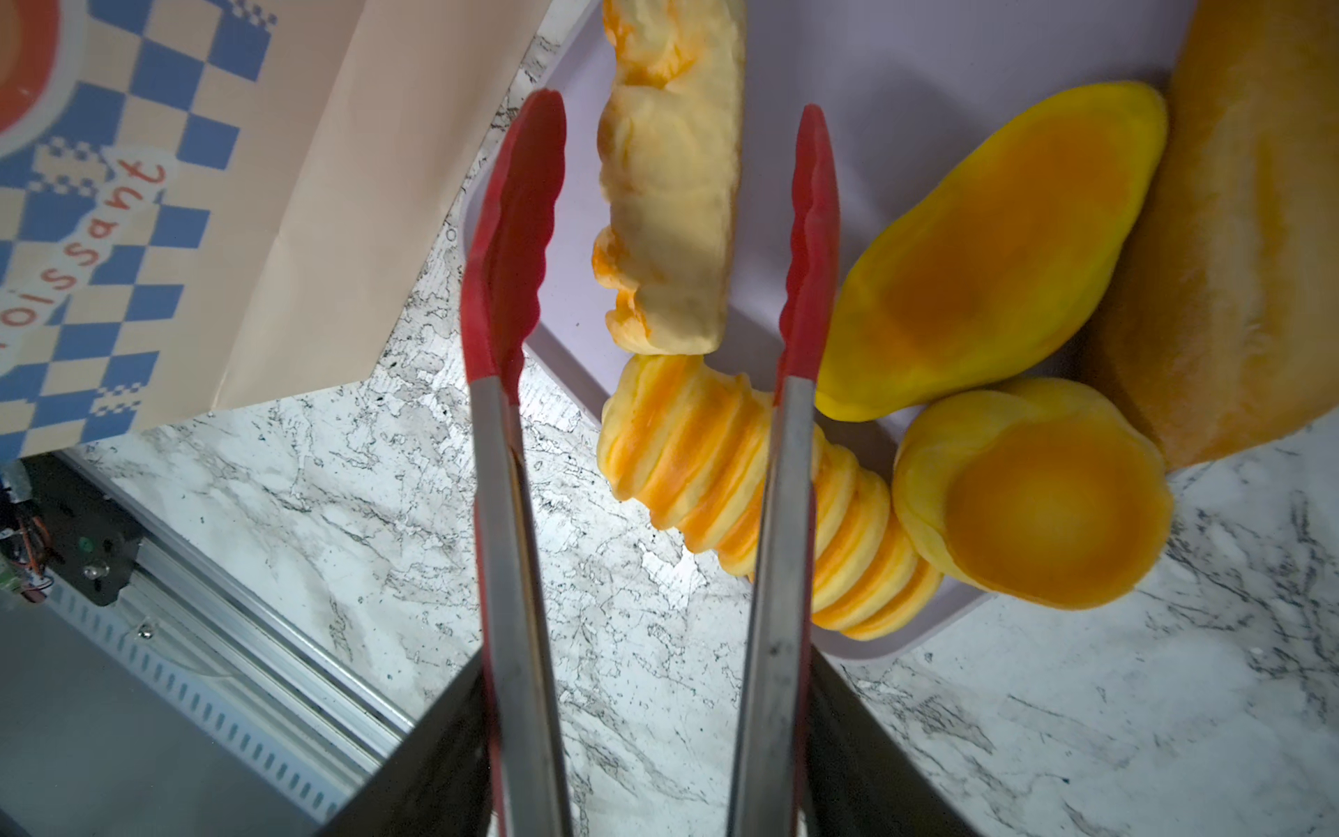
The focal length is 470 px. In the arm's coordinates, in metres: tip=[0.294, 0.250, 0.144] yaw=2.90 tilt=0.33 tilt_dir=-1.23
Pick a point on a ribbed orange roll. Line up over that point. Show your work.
Ribbed orange roll: at (685, 428)
Going straight down, the gripper lands at: (685, 507)
Gap right in the picture ≈ 0.000 m
Gap up in the picture ≈ 0.027 m
Picture right, in the arm's axes = (cos(yaw), sin(yaw)) = (cos(2.90), sin(2.90)) = (-0.971, 0.239)
Picture up, in the arm's axes = (-sin(yaw), cos(yaw)) = (-0.239, -0.971)
Move = gap right * picture right + gap up * picture up = 0.000 * (-0.971, 0.239) + 0.027 * (-0.239, -0.971) = (-0.006, -0.026) m
New position = tip + move = (0.294, 0.250) + (-0.006, -0.026) = (0.288, 0.224) m
Distance to move = sqrt((-0.006)^2 + (-0.026)^2) = 0.027 m
Lined up to begin with (within 0.02 m)? 0.027 >= 0.02, so no
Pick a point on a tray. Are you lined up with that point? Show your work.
Tray: at (918, 74)
Going straight down, the gripper lands at: (685, 507)
Gap right in the picture ≈ 0.079 m
Gap up in the picture ≈ 0.144 m
Picture right, in the arm's axes = (cos(yaw), sin(yaw)) = (cos(2.90), sin(2.90)) = (-0.971, 0.239)
Picture up, in the arm's axes = (-sin(yaw), cos(yaw)) = (-0.239, -0.971)
Move = gap right * picture right + gap up * picture up = 0.079 * (-0.971, 0.239) + 0.144 * (-0.239, -0.971) = (-0.111, -0.121) m
New position = tip + move = (0.294, 0.250) + (-0.111, -0.121) = (0.183, 0.129) m
Distance to move = sqrt((-0.111)^2 + (-0.121)^2) = 0.164 m
Lined up (within 0.02 m)? 0.164 >= 0.02, so no
